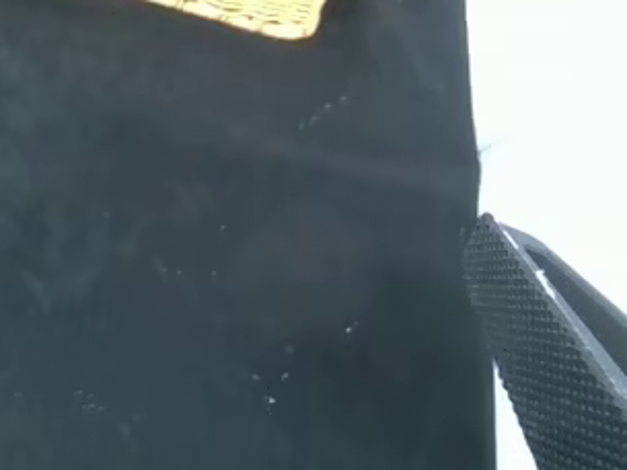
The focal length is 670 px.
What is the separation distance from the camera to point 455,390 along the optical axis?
421 millimetres

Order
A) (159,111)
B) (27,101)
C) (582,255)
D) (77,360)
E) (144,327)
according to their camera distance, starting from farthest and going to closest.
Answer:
(582,255) > (159,111) > (27,101) > (144,327) > (77,360)

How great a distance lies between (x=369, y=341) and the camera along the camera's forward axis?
412mm

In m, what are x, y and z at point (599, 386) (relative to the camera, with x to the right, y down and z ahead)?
(0.036, 0.020, 0.095)

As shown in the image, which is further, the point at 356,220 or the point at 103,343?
the point at 356,220

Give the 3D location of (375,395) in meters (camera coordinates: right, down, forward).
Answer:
(0.034, 0.093, 0.398)

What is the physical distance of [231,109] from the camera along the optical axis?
0.439m

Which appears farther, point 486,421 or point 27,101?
point 486,421

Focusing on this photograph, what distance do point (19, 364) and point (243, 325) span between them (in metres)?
0.127

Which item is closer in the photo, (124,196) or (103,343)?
(103,343)

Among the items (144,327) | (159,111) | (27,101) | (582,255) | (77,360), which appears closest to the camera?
(77,360)

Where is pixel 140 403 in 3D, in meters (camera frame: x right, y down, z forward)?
(-0.091, 0.089, 0.341)

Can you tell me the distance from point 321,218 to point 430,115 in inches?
4.99

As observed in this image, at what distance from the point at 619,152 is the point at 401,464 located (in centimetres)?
27.5

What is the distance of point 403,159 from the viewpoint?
1.568ft

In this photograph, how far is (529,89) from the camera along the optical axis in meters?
0.548

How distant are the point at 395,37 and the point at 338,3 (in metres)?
0.050

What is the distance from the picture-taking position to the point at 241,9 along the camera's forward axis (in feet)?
1.500

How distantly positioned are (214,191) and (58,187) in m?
0.095

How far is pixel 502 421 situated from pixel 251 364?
16.0cm

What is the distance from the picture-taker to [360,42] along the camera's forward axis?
0.506 m

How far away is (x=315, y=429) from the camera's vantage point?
0.375 m

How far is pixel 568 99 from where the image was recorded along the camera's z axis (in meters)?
0.546
